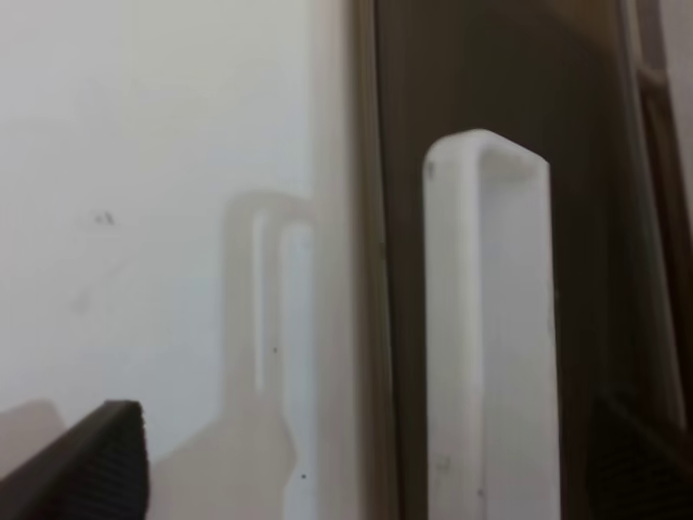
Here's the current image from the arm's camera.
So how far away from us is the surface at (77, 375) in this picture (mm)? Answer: Its depth is about 113 mm.
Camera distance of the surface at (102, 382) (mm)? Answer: Its depth is about 116 mm.
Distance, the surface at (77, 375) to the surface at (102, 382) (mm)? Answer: Around 5 mm, point to point.
